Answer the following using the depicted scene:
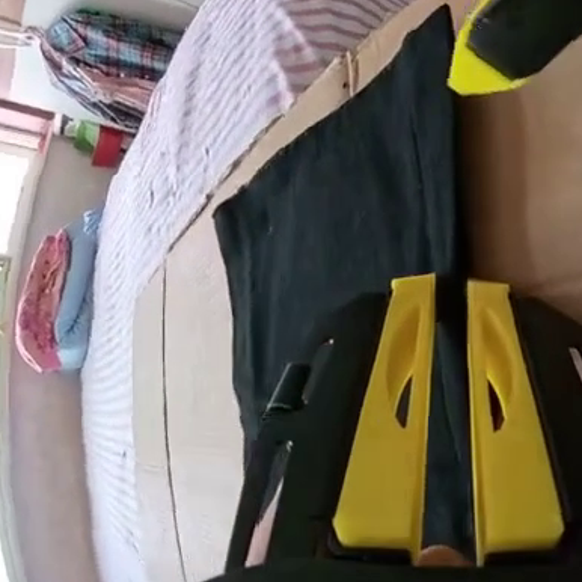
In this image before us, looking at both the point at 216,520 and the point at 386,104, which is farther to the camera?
the point at 216,520

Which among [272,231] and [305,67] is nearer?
[272,231]

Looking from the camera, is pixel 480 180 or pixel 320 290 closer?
pixel 480 180

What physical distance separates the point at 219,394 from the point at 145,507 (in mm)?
635

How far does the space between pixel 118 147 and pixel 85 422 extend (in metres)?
2.191

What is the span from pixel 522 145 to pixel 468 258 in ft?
0.280

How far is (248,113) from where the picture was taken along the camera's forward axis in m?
0.709

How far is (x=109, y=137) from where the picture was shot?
11.163 ft

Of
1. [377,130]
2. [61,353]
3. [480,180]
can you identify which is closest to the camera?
[480,180]

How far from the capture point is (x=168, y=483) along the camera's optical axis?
81.3 cm

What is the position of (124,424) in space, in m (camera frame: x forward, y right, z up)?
(1.450, -0.607, -0.454)

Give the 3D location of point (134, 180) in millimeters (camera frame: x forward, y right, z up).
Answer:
(1712, -658, 438)

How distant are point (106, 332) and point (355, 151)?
1852 millimetres

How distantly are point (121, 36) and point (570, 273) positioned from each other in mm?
2825

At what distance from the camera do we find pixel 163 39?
2.381 m

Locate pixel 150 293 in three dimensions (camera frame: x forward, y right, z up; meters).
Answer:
(1.060, -0.353, -0.006)

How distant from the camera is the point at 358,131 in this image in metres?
0.352

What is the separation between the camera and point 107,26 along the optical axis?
7.329 ft

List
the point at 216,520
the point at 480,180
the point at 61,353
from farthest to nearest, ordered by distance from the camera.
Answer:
the point at 61,353 > the point at 216,520 > the point at 480,180

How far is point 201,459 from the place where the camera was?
645 mm

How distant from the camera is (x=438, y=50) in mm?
271

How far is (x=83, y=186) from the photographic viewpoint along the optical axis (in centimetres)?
356.4

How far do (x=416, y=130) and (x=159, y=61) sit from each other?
2683 mm
